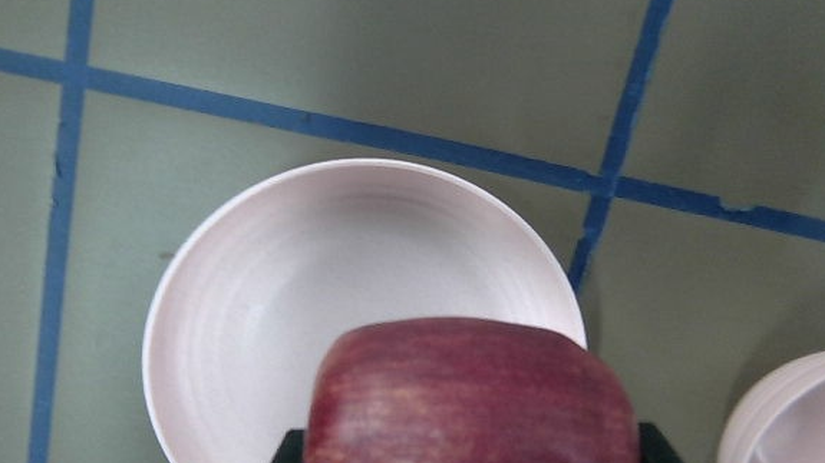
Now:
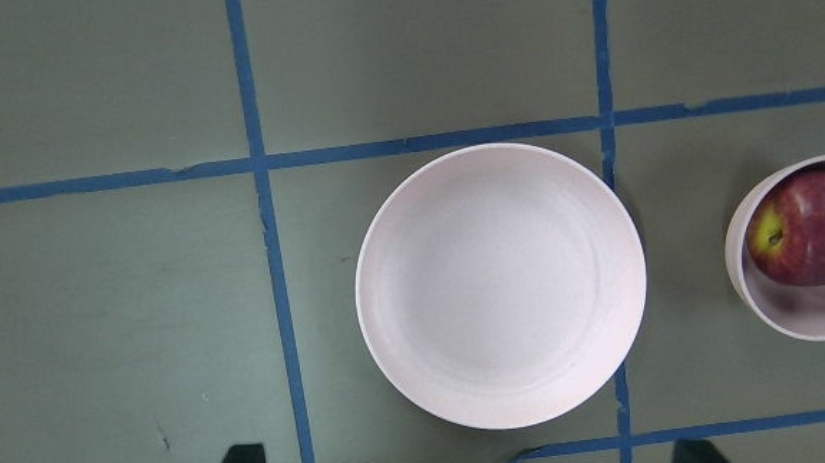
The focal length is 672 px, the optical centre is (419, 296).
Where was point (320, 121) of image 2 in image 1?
[185, 41]
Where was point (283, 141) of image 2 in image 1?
[120, 54]
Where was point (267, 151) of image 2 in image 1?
[92, 60]
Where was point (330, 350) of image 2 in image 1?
[109, 377]
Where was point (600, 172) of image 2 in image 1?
[568, 254]
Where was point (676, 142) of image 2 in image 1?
[690, 249]
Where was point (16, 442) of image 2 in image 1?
out of view
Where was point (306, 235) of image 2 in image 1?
[117, 204]
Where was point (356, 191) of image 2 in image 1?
[210, 164]
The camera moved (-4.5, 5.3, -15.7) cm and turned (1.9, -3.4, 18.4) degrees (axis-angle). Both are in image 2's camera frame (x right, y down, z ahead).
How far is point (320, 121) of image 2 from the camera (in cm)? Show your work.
Match in image 1: (185, 41)
Lens distortion: small
With the camera's turn undone = (185, 41) rotated by (-1.9, 3.4, -18.4) degrees = (168, 148)
Shift in x = 168 − 320 = -152 px
Pixels from centre = 168 − 419 = -251 px
Depth = (focal length × move right − pixels from centre × move ahead) / shift = (672 × (-4.5) − (-251) × (-15.7)) / (-152) = (-3024 − 3940.7) / (-152) = -6964.7 / (-152) = 45.8 cm
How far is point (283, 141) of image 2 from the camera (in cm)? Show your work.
Match in image 1: (120, 54)
Lens distortion: small
With the camera's turn undone = (120, 54) rotated by (-1.9, 3.4, -18.4) degrees = (114, 181)
Shift in x = 114 − 283 = -169 px
Pixels from centre = 114 − 419 = -305 px
Depth = (focal length × move right − pixels from centre × move ahead) / shift = (672 × (-4.5) − (-305) × (-15.7)) / (-169) = (-3024 − 4788.5) / (-169) = -7812.5 / (-169) = 46.2 cm
